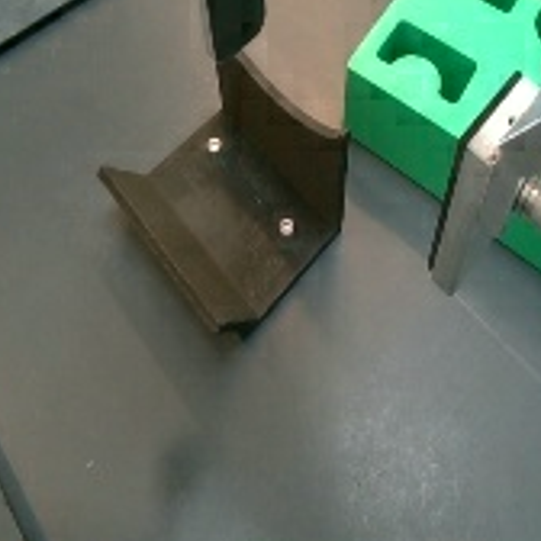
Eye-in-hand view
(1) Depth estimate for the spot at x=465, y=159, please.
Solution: Approx. 107 millimeters
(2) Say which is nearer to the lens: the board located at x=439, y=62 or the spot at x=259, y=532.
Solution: The spot at x=259, y=532
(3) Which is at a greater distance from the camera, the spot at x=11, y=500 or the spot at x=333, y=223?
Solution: The spot at x=333, y=223
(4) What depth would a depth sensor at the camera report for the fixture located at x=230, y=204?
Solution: Approx. 345 millimeters
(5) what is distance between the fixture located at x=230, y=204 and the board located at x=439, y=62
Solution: Approx. 169 millimeters
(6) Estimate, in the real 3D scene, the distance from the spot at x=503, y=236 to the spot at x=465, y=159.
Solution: Approx. 243 millimeters
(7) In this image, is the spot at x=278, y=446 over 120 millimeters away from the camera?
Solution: Yep
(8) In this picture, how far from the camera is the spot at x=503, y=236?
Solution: Approx. 322 millimeters
